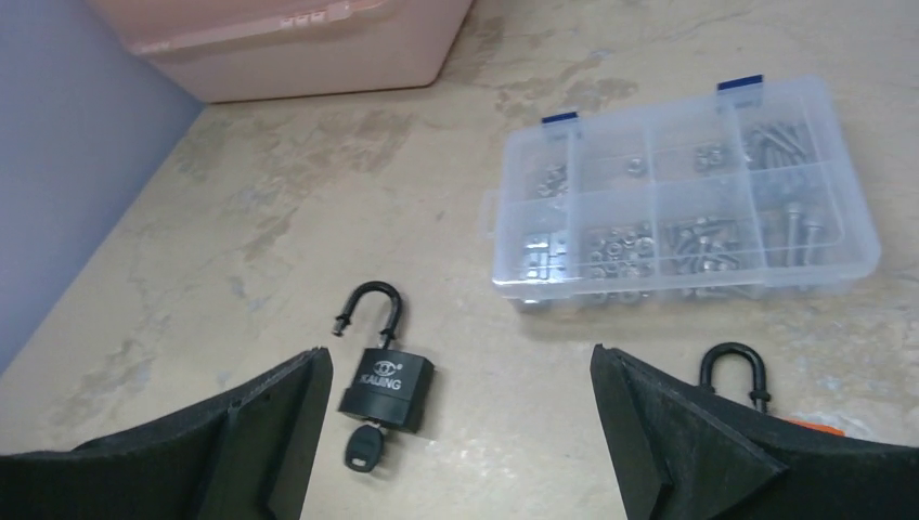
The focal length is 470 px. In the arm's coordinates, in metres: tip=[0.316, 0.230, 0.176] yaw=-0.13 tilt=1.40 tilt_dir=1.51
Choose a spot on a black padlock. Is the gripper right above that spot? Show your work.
Black padlock: at (384, 395)
Going straight down, the gripper lands at: (571, 449)
Offset right in the picture ≈ -0.112 m
Offset up in the picture ≈ 0.037 m
Picture right, in the arm's axes = (cos(yaw), sin(yaw)) = (cos(-0.13), sin(-0.13)) = (0.992, -0.130)
Picture up, in the arm's axes = (-sin(yaw), cos(yaw)) = (0.130, 0.992)
Move = offset right × picture right + offset up × picture up = -0.112 × (0.992, -0.130) + 0.037 × (0.130, 0.992) = (-0.106, 0.051) m
Goal = tip + move = (0.316, 0.230) + (-0.106, 0.051) = (0.210, 0.281) m
Distance to move = √((-0.106)² + 0.051²) = 0.118 m
Lined up (within 0.02 m)? 0.118 ≥ 0.02, so no
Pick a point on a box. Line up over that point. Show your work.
Box: at (687, 199)
Going straight down, the gripper lands at: (571, 449)
Offset right in the picture ≈ 0.094 m
Offset up in the picture ≈ 0.124 m
Picture right, in the arm's axes = (cos(yaw), sin(yaw)) = (cos(-0.13), sin(-0.13)) = (0.992, -0.130)
Picture up, in the arm's axes = (-sin(yaw), cos(yaw)) = (0.130, 0.992)
Move = offset right × picture right + offset up × picture up = 0.094 × (0.992, -0.130) + 0.124 × (0.130, 0.992) = (0.109, 0.111) m
Goal = tip + move = (0.316, 0.230) + (0.109, 0.111) = (0.425, 0.341) m
Distance to move = √(0.109² + 0.111²) = 0.156 m
Already lined up (within 0.02 m)? 0.156 ≥ 0.02, so no
